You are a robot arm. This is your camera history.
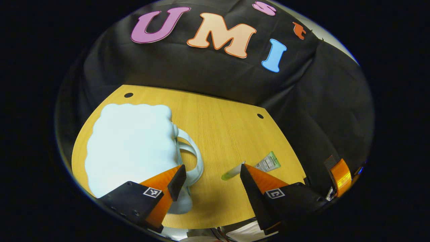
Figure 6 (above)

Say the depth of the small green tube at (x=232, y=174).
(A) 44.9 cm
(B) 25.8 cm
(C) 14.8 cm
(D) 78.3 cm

(B) 25.8 cm

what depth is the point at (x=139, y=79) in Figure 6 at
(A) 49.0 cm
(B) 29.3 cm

(A) 49.0 cm

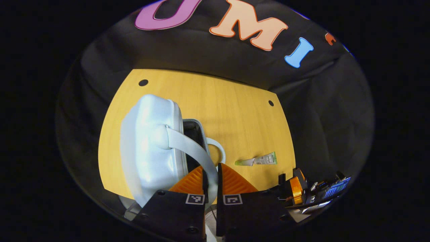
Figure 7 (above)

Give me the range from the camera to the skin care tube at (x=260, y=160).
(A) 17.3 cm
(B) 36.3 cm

(B) 36.3 cm

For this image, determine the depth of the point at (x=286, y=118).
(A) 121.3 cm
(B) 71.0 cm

(B) 71.0 cm

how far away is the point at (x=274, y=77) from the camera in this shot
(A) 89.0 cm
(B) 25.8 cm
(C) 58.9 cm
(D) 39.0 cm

(C) 58.9 cm

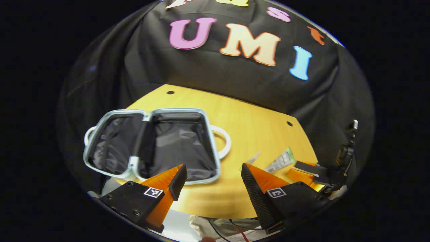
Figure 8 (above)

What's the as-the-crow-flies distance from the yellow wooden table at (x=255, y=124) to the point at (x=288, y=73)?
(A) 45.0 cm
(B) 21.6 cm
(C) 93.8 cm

(A) 45.0 cm

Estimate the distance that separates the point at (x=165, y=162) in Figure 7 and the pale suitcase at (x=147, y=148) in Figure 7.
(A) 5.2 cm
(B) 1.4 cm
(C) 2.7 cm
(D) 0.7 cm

(C) 2.7 cm

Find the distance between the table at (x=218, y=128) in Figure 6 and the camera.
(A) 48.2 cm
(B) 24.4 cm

(A) 48.2 cm

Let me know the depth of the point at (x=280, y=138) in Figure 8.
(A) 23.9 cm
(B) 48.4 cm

(B) 48.4 cm

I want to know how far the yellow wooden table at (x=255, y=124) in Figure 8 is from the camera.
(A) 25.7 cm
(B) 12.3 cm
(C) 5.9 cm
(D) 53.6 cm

(D) 53.6 cm

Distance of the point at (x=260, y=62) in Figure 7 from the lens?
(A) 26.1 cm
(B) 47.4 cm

(B) 47.4 cm

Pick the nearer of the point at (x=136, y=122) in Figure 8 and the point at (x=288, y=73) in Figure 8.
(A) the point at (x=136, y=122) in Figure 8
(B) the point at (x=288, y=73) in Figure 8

(A) the point at (x=136, y=122) in Figure 8

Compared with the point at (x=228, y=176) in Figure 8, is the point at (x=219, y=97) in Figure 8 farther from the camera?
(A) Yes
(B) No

(A) Yes

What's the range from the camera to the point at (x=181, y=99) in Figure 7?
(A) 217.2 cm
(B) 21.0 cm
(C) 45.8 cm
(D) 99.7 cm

(C) 45.8 cm

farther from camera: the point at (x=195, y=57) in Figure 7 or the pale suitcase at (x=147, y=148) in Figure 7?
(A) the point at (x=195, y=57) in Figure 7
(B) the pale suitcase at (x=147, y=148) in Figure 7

(A) the point at (x=195, y=57) in Figure 7

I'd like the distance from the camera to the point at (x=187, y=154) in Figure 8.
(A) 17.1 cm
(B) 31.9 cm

(B) 31.9 cm

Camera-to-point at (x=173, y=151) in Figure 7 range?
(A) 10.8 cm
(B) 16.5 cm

(A) 10.8 cm

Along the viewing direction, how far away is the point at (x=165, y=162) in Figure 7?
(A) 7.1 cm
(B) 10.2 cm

(B) 10.2 cm

